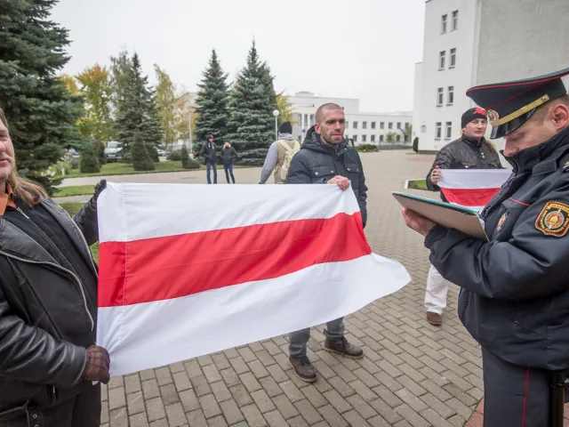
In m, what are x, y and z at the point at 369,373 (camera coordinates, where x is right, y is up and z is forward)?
(0.78, -1.47, 3.48)

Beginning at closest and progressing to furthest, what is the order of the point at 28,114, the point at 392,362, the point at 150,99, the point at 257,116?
the point at 392,362 < the point at 28,114 < the point at 257,116 < the point at 150,99

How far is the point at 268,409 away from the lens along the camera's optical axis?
3.00 meters

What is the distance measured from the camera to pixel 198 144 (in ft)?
105

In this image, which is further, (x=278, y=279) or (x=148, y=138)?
(x=148, y=138)

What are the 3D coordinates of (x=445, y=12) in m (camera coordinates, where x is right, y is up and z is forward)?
(14.81, 18.47, 34.92)

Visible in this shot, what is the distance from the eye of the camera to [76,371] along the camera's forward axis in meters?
1.53

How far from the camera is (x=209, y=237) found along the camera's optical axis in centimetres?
236

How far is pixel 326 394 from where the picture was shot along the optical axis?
3.17 meters

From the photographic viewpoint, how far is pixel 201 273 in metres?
2.28

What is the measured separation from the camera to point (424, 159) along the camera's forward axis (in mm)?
31895

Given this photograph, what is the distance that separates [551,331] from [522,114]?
96 centimetres

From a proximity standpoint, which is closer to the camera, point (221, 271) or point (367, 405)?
point (221, 271)

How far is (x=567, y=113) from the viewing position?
1727 millimetres

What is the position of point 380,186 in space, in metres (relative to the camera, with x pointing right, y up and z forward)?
(4.20, 1.19, 16.49)

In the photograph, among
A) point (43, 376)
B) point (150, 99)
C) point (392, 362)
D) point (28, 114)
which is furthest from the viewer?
point (150, 99)

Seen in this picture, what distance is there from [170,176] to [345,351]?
19.8 meters

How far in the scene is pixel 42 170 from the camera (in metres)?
8.24

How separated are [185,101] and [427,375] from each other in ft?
138

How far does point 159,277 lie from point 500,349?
1748 mm

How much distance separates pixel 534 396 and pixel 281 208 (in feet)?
5.83

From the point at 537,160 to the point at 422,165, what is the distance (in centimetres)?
2664

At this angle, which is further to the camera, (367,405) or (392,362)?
(392,362)
